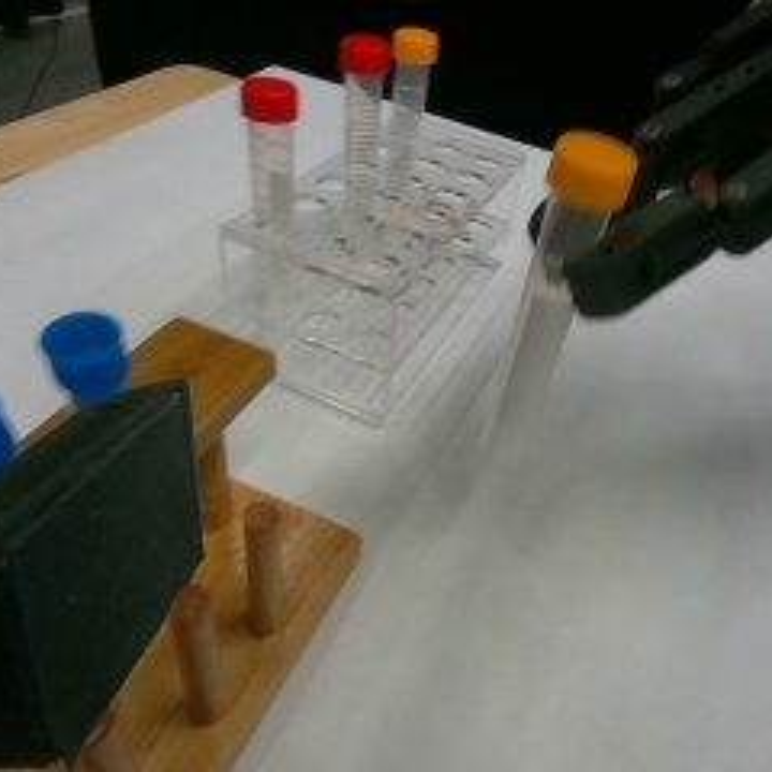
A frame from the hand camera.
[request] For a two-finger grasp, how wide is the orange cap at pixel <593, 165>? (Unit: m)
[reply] 0.02 m
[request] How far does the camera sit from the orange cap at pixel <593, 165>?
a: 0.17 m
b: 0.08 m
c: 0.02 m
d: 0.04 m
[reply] a
